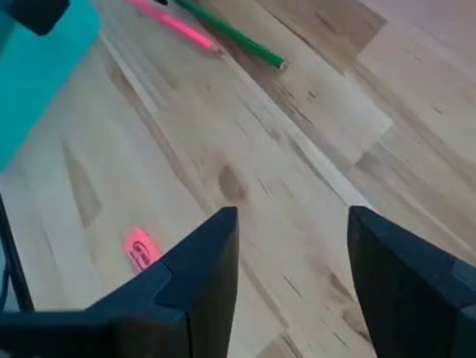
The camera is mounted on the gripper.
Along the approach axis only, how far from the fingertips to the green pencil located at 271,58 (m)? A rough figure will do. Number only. 0.21
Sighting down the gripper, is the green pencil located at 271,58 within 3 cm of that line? yes
